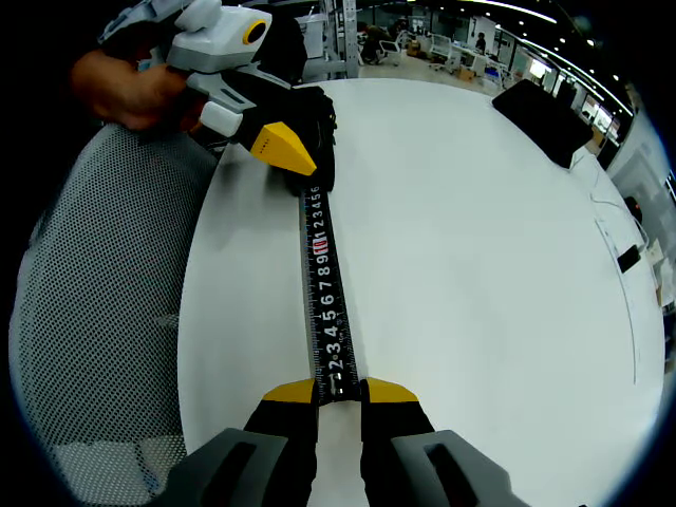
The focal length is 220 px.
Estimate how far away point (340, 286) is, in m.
0.130
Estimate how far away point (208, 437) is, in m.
0.108
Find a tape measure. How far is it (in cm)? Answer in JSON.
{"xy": [336, 379], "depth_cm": 10.6}
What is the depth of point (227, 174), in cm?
22.3
